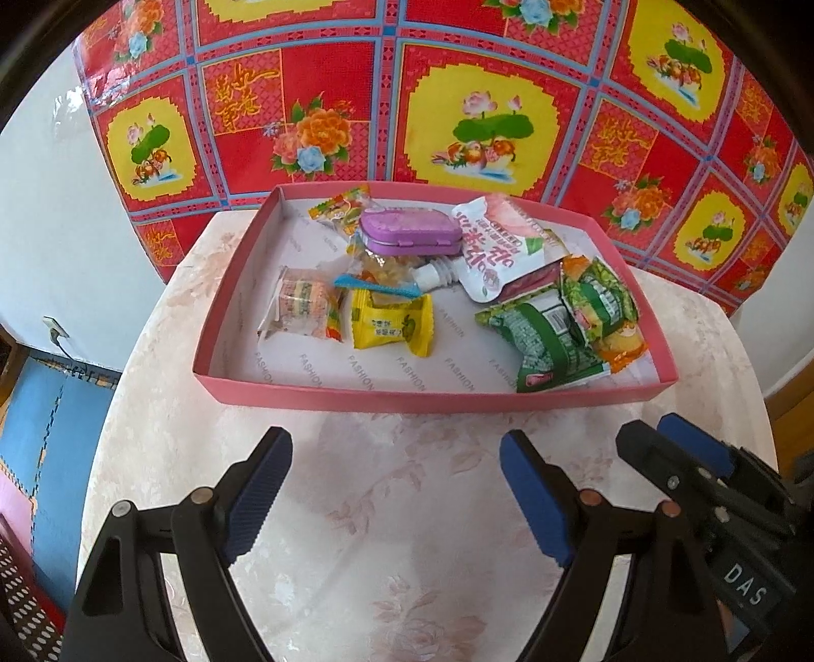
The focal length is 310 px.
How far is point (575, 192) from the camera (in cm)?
21.0
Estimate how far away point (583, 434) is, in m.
0.151
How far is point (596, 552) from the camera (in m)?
0.049
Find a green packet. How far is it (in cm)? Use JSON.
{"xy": [538, 325], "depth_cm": 14.7}
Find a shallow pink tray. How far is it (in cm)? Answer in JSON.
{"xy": [230, 391], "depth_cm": 12.9}
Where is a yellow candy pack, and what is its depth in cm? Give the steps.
Pixel: (394, 323)
Opposite edges: (351, 320), (432, 326)
Span in pixels = √((432 − 351)² + (326 − 320)²) = 81 px
Physical span ≈ 4.3 cm
Depth = focal length × physical span ÷ span in pixels = 310 × 4.3 ÷ 81 = 16.5 cm
